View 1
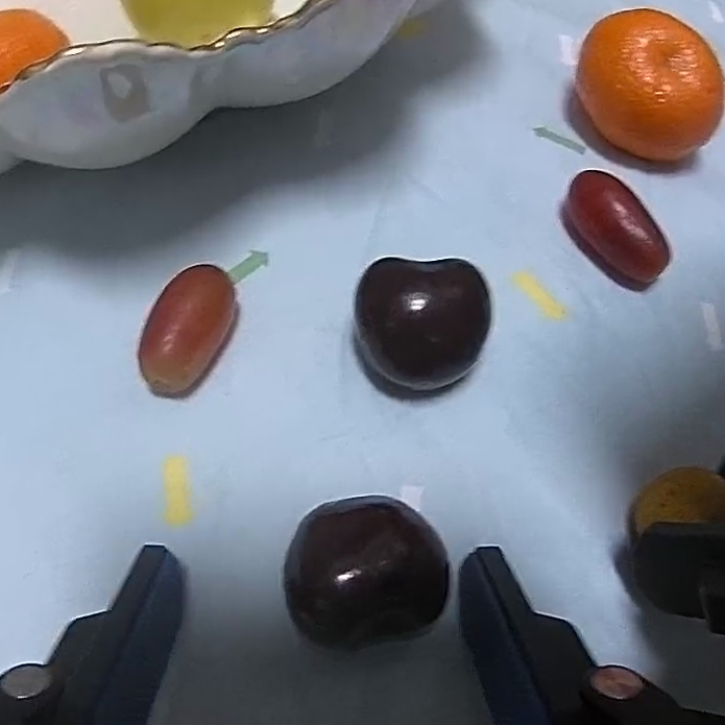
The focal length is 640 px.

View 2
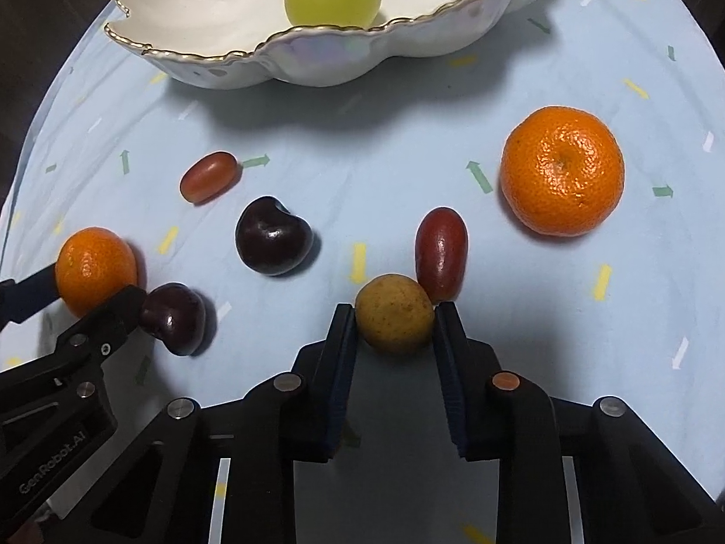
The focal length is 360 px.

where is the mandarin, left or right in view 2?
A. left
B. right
A
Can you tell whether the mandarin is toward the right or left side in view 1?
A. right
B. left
A
